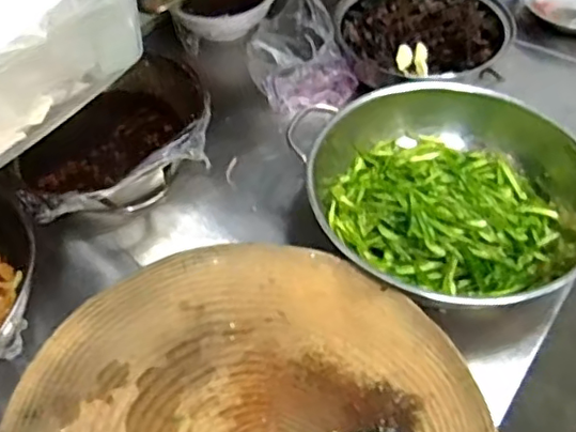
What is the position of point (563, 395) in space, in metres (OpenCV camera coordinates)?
(0.652, 0.426, 1.570)

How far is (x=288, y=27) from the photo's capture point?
3.368 feet

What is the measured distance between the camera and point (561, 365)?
1613 mm

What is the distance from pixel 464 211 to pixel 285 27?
0.450 meters

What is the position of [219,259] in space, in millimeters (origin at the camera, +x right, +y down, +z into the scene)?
(-79, 50, 717)

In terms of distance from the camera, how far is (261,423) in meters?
0.602

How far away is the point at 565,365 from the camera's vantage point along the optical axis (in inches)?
63.61

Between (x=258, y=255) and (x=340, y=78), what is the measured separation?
407mm

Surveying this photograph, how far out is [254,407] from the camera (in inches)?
24.09

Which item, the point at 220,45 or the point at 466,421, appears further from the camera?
the point at 220,45

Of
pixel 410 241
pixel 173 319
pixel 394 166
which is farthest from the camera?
pixel 394 166

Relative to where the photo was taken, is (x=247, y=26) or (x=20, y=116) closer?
(x=20, y=116)

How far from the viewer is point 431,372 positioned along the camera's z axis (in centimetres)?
63.5

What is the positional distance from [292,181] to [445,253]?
25.5cm

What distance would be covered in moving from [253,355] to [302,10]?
580 mm

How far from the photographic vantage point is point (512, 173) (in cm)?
85.3

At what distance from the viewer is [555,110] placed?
1099mm

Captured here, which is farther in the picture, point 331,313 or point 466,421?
point 331,313

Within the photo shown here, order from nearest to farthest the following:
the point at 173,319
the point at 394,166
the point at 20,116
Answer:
1. the point at 20,116
2. the point at 173,319
3. the point at 394,166

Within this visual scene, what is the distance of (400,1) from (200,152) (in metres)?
0.478

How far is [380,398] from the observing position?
62.2cm

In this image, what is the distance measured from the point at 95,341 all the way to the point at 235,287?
16.1cm

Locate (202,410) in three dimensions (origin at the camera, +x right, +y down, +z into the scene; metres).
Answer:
(-0.084, 0.190, 0.614)
